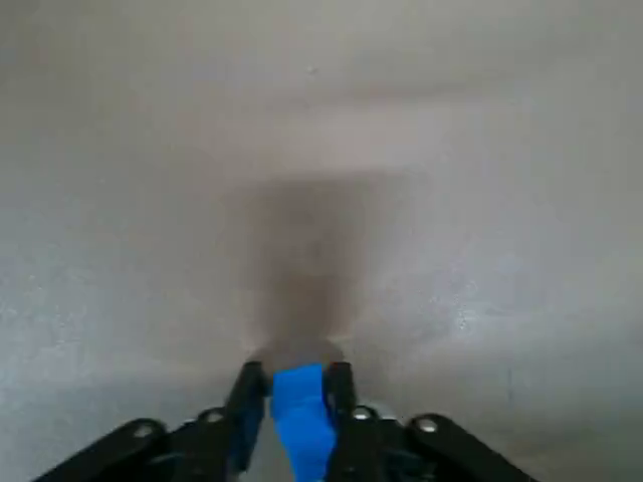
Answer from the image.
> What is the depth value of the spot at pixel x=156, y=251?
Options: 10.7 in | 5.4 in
5.4 in
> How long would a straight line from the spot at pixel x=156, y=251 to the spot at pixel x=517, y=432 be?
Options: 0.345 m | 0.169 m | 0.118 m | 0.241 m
0.169 m
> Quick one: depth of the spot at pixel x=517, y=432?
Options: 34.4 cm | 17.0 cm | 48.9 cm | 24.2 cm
17.0 cm
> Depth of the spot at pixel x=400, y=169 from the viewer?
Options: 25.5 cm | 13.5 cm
13.5 cm
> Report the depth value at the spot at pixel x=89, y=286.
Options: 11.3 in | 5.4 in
5.4 in
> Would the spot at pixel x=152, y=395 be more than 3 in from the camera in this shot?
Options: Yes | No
Yes
